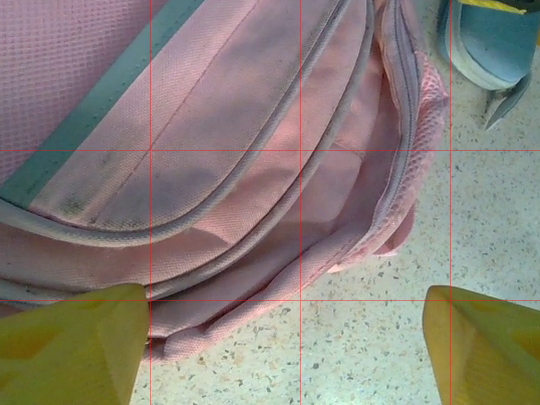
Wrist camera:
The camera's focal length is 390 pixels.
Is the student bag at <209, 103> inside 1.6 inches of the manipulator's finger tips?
No.
